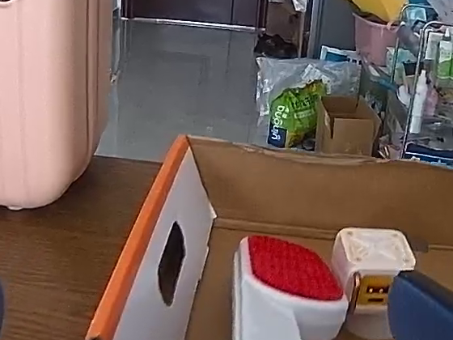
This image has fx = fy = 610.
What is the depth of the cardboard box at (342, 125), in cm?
232.2
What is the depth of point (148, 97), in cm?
308.6
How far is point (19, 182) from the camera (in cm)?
41.8
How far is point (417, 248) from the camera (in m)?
0.420
